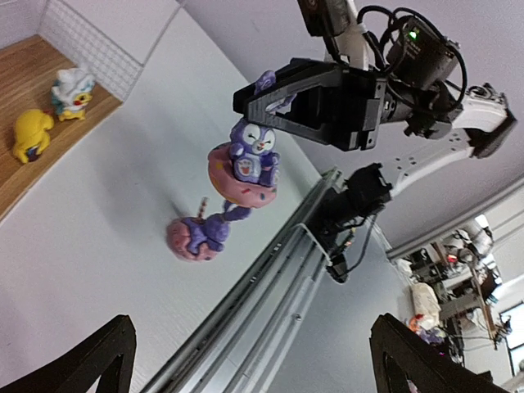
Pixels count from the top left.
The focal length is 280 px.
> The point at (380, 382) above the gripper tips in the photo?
No.
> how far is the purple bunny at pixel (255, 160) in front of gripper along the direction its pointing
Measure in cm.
13.3 centimeters.
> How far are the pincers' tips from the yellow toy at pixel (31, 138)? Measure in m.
0.244 meters.
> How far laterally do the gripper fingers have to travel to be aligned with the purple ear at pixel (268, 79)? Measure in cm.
Right by 1.0 centimeters.
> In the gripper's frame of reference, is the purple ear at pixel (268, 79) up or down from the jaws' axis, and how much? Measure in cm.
Up by 7.9 centimeters.
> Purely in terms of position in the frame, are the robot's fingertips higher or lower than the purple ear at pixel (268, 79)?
Lower.
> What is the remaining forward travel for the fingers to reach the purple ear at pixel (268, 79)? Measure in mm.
150 millimeters.
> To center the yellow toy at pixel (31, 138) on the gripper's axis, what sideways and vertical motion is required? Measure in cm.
Left by 20.0 centimeters and up by 4.9 centimeters.
